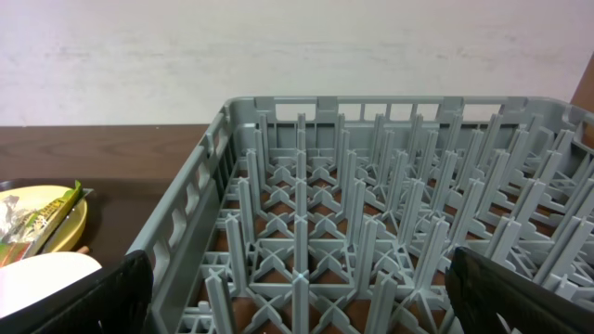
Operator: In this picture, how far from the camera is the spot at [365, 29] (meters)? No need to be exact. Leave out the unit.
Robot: 0.53
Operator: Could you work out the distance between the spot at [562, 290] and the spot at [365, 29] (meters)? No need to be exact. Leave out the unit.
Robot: 0.46
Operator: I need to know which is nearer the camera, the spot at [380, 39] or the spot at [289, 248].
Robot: spot at [289, 248]
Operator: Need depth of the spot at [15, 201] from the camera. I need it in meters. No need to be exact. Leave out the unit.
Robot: 0.37
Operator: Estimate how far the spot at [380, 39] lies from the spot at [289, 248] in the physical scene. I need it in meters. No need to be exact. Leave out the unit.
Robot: 0.42
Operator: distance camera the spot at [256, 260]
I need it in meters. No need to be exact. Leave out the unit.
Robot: 0.29
